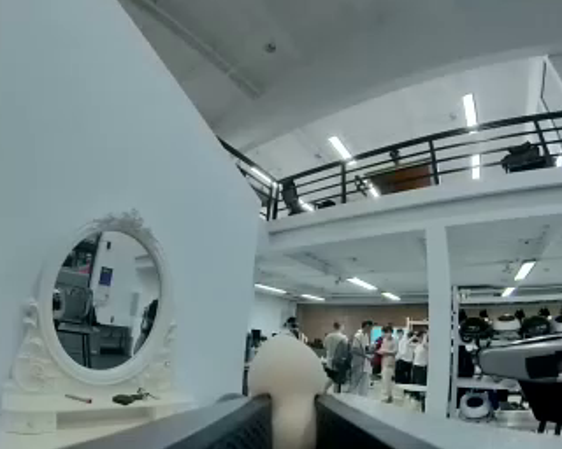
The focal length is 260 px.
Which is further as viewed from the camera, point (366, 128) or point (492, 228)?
point (366, 128)

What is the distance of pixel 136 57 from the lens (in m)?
1.187

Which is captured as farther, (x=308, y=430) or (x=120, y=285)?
(x=120, y=285)

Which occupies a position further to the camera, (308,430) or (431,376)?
(431,376)

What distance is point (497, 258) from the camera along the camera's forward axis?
3622 millimetres

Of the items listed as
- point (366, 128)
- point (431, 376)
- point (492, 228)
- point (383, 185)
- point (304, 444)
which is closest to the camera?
point (304, 444)

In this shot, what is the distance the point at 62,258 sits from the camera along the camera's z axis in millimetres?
803

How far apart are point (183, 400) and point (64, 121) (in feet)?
4.146

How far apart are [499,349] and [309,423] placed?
0.727ft

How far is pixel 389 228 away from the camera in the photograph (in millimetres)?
3030

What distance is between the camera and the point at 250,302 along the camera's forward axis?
1.578 meters

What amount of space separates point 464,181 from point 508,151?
4.187 feet

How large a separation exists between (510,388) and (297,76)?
18.187 feet

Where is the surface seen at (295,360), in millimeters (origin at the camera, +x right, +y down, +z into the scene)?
(7, 59, 105)

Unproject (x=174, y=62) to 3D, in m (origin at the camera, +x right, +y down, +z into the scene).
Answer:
(-2.064, -3.260, 4.757)

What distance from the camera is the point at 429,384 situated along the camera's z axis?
211.6 centimetres

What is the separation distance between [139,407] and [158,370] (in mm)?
201

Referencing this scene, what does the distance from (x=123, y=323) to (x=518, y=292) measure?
6.754 m

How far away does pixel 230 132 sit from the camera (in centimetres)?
600.5

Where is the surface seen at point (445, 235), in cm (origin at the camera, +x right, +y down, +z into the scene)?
(177.2, 7.8, 258.5)

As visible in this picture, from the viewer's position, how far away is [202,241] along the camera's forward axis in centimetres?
136.2

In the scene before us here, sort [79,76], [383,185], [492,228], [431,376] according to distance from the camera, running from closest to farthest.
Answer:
1. [79,76]
2. [431,376]
3. [492,228]
4. [383,185]

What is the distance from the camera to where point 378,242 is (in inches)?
136.97
